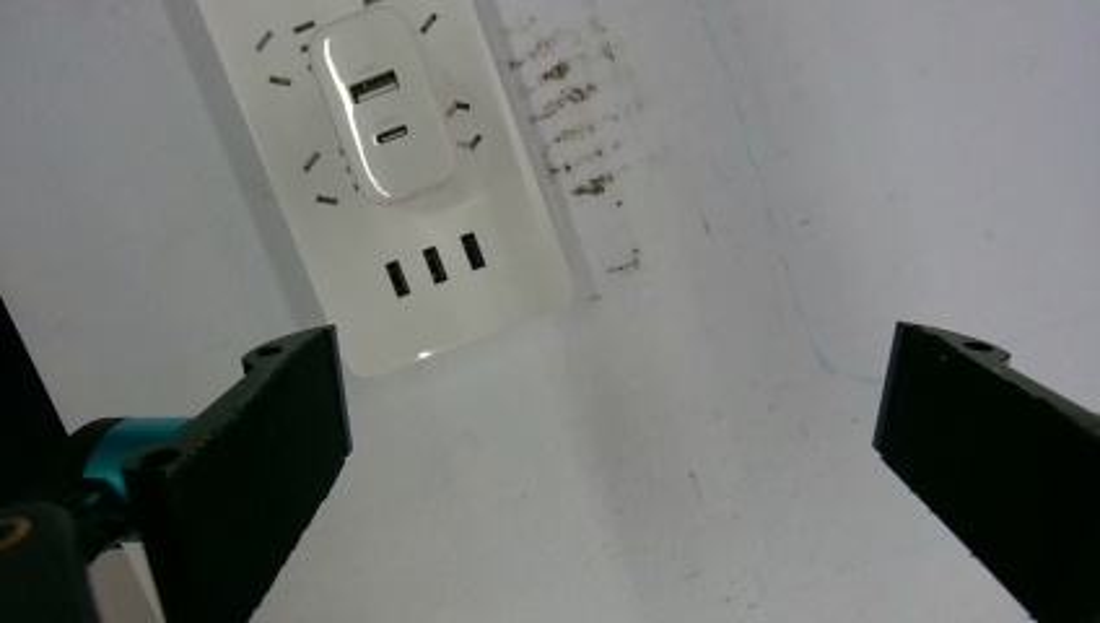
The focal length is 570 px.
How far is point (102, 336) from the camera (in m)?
0.228
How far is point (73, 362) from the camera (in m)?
0.229
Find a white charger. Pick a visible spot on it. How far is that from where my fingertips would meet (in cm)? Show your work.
Where the fingertips would meet: at (593, 354), depth ≈ 11.2 cm
White charger: at (364, 55), depth ≈ 18.1 cm
Forward = object depth - fingertip depth = 18.1 - 11.2 = 6.9 cm
Right of the fingertips ≈ -6.8 cm
Down from the fingertips ≈ -9.1 cm
Total distance = sqrt(forward^2 + right^2 + down^2) = sqrt(6.9^2 + (-6.8)^2 + (-9.1)^2) = 13.3 cm
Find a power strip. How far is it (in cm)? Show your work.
Pixel: (437, 266)
Edge pixels: (276, 193), (510, 107)
Apparent size = sqrt((510 - 276)^2 + (193 - 107)^2) = 249 px
Physical size ≈ 8.5 cm
Depth = focal length * physical size / apparent size = 570 * 8.5 / 249 = 19.5 cm
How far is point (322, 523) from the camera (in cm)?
23.5
